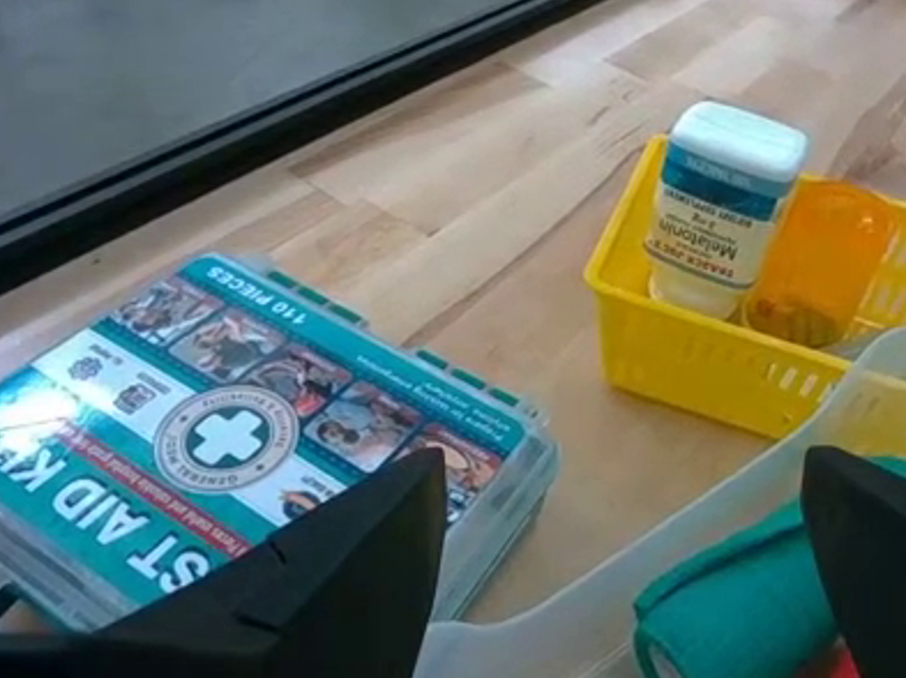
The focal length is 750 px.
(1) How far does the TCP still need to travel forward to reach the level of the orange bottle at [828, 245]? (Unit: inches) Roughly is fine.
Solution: Still 8 inches.
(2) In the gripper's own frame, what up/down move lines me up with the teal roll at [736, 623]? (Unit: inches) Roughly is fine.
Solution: Go 3 inches down.
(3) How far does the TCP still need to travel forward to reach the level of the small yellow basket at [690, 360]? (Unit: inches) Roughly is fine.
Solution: Still 6 inches.
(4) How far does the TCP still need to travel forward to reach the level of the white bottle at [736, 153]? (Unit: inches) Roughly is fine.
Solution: Still 7 inches.
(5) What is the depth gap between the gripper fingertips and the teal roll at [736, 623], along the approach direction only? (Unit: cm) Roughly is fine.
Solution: 6 centimetres forward.
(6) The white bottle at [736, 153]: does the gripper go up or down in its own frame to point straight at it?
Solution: Shift up.
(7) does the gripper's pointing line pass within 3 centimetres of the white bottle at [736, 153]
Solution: no
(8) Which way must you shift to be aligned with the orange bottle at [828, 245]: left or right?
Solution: Should be right.
